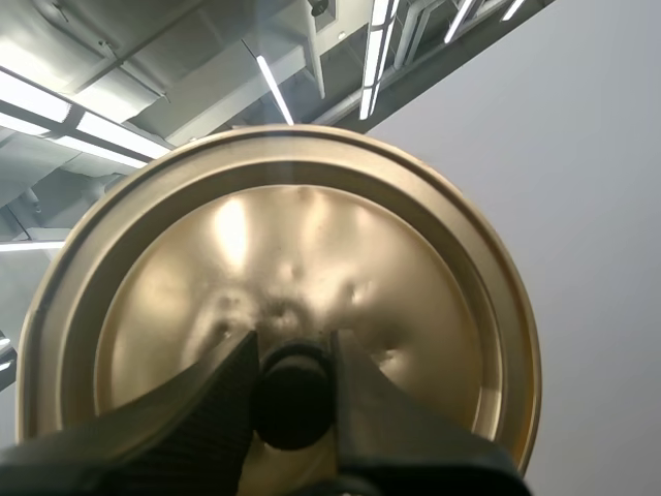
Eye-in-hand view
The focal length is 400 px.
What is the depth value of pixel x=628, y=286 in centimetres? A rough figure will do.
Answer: 41 centimetres
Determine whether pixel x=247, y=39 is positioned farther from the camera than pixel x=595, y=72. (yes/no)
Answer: Yes
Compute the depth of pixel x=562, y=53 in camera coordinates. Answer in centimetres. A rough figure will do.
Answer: 38 centimetres
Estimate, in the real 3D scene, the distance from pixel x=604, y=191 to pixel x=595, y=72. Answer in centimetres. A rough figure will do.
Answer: 11 centimetres
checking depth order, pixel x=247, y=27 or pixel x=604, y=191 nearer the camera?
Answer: Pixel x=604, y=191
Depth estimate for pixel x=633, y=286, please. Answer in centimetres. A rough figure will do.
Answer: 41 centimetres
